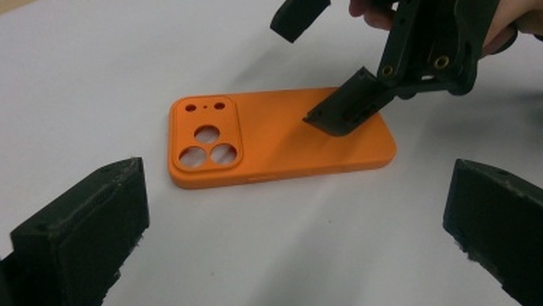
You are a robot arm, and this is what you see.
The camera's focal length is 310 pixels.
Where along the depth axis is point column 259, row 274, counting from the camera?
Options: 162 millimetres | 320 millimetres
162 millimetres
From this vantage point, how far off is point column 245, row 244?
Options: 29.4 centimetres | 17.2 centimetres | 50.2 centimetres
17.2 centimetres
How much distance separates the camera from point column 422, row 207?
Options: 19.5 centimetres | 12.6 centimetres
19.5 centimetres
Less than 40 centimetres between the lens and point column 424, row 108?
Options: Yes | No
Yes
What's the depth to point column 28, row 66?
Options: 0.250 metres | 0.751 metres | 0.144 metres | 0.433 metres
0.250 metres
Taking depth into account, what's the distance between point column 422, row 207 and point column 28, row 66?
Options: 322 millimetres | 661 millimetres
322 millimetres
